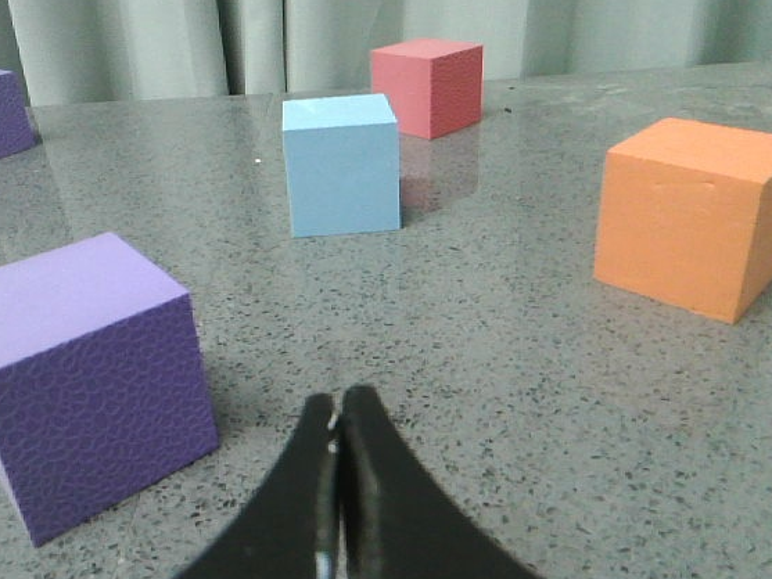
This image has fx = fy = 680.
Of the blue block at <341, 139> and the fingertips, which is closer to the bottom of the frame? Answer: the fingertips
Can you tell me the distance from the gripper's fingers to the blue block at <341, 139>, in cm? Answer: roughly 25.3cm
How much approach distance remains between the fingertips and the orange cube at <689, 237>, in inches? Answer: roughly 6.4in
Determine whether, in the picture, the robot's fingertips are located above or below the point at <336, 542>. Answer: above
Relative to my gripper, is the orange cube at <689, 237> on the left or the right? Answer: right
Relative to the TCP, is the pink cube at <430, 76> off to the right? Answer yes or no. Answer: yes
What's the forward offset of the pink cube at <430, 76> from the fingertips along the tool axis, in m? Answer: roughly 0.408m
